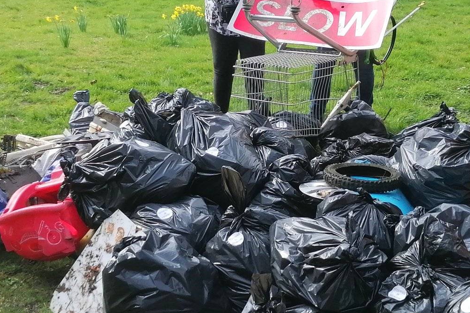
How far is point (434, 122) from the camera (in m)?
3.770
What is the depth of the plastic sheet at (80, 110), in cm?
446.1
